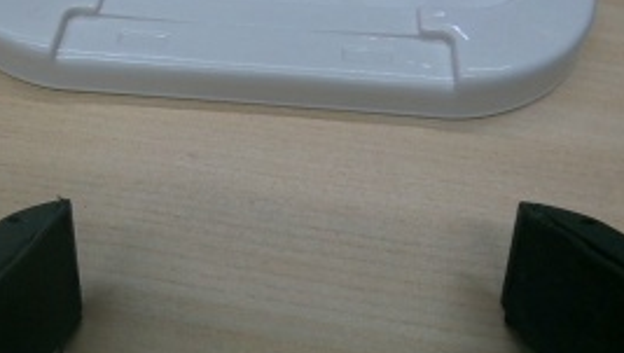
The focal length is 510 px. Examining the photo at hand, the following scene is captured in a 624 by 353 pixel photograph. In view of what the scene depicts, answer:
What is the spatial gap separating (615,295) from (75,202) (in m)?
0.10

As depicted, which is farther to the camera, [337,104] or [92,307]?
[337,104]

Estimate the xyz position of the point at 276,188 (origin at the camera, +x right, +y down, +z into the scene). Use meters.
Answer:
(-0.008, 0.003, 0.117)

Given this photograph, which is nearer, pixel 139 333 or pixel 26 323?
pixel 26 323

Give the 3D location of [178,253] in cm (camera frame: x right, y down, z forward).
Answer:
(-2.9, 1.7, 10.6)

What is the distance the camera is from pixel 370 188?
0.12 m

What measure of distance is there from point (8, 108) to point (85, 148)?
25mm

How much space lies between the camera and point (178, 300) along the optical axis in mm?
101

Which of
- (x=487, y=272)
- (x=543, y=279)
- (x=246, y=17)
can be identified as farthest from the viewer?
(x=246, y=17)

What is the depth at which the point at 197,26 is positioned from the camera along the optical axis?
12.4 cm

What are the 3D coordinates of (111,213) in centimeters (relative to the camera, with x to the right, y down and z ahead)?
(-4.5, 0.8, 10.9)

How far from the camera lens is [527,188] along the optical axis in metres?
0.12

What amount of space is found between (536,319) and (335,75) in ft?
0.21

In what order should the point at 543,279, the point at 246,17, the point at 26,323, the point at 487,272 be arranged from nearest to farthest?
the point at 26,323, the point at 543,279, the point at 487,272, the point at 246,17

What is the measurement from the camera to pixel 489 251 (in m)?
0.12

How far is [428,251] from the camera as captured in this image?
113mm

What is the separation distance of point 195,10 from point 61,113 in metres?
0.04

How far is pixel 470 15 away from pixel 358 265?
0.07 m

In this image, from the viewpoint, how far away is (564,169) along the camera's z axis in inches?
5.02

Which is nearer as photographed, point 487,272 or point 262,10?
point 487,272

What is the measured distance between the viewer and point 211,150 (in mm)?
120

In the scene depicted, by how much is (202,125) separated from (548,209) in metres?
0.08

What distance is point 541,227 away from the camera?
0.08 m
